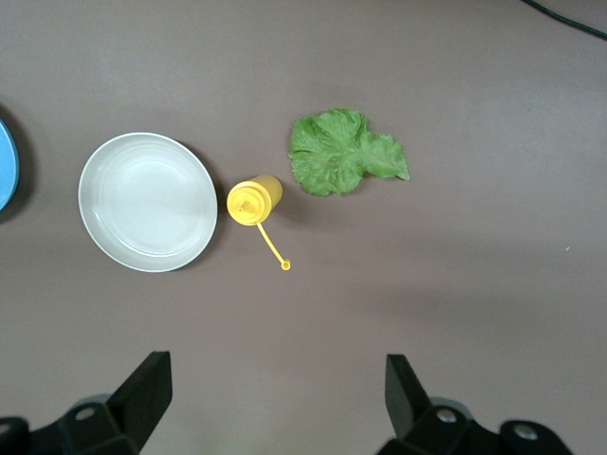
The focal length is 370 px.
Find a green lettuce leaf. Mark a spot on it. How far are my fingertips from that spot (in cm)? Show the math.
Where the fingertips would meet: at (281, 362), depth ≈ 16.4 cm
Green lettuce leaf: at (343, 153), depth ≈ 49.7 cm
Ahead = object depth - fingertip depth = 49.7 - 16.4 = 33.3 cm
Right of the fingertips ≈ 6.2 cm
Down from the fingertips ≈ -16.3 cm
Distance = √(ahead² + right² + down²) = √(33.3² + 6.2² + (-16.3)²) = 37.6 cm
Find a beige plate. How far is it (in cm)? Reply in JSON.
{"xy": [147, 201], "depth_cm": 53.1}
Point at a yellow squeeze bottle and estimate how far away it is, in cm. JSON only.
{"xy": [254, 201], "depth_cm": 37.7}
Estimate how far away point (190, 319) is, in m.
0.577
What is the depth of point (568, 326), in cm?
55.3
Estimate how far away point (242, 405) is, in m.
0.609
